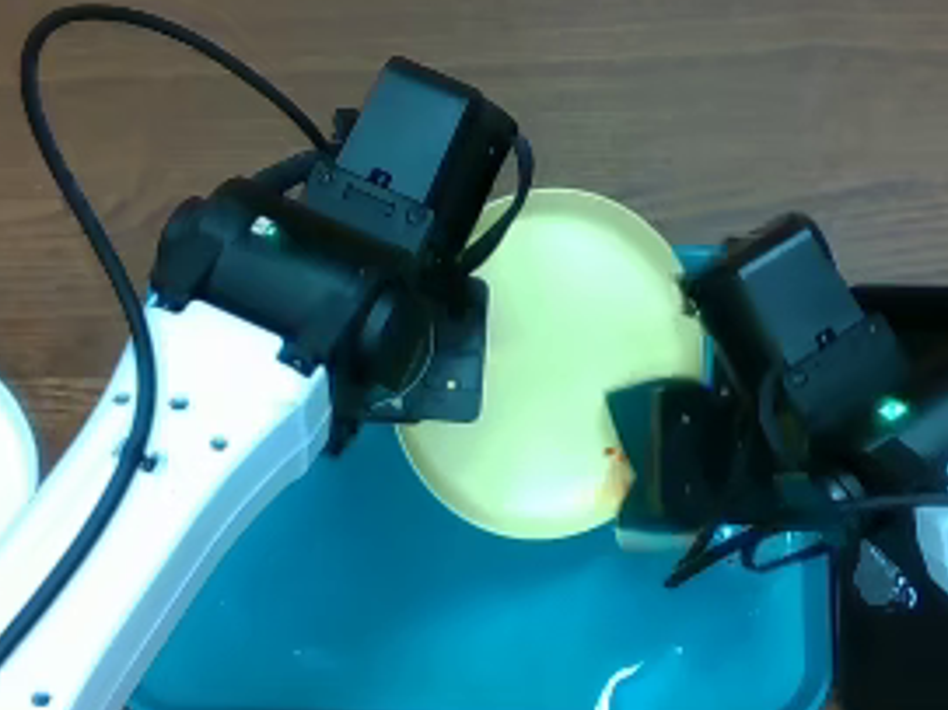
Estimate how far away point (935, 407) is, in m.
0.580
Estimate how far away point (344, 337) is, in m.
0.508
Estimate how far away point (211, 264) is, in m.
0.515
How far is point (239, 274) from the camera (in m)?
0.513
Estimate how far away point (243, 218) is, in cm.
52.5
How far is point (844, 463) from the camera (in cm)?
59.6
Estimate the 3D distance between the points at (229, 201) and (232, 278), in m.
0.032
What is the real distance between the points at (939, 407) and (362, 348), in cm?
21.1
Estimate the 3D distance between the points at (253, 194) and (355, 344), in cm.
6.3
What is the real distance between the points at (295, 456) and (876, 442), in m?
0.210
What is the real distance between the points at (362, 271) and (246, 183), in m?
0.056
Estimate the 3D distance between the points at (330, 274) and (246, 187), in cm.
4.9
